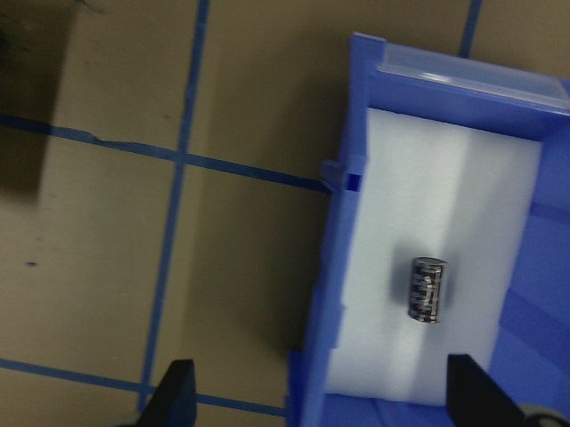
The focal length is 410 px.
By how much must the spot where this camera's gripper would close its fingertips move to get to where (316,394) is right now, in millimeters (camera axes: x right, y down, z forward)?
(7, 68, 126)

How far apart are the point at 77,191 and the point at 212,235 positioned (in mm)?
132

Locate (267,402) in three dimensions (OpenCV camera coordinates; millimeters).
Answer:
(-24, 200, 429)

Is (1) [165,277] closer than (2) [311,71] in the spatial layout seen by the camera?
No

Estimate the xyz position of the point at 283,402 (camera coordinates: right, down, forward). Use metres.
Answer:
(-0.007, 0.201, 0.430)

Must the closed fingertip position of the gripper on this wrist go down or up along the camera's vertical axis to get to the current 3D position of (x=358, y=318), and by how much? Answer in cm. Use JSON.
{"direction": "down", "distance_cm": 4.7}

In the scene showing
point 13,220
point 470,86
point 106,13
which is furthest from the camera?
point 13,220

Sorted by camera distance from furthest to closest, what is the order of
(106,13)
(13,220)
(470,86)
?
(13,220), (106,13), (470,86)

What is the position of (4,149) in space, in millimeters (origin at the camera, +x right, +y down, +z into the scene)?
(-265, -57, 379)

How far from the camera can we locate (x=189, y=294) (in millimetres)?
408

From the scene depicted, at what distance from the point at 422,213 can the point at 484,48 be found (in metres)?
0.161

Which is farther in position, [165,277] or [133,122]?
[165,277]

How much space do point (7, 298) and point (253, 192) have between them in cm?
26.5

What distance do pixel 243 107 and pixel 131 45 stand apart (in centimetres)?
11.3

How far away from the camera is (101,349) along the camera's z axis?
0.415 metres

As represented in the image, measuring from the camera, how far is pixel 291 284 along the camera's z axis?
16.09 inches

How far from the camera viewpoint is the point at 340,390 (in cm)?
41.9

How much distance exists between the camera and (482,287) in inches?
16.04

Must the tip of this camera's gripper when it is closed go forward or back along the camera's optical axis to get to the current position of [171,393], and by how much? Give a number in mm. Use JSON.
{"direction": "back", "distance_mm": 39}

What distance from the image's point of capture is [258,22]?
36.8cm

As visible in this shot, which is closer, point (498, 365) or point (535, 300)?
point (535, 300)

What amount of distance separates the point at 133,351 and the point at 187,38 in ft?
1.014

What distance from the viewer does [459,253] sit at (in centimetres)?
40.2

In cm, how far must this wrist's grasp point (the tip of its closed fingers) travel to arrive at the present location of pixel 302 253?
24.5

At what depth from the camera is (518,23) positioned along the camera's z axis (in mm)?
374

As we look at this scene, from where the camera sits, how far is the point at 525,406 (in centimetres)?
36.3

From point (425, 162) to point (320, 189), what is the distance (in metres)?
0.102
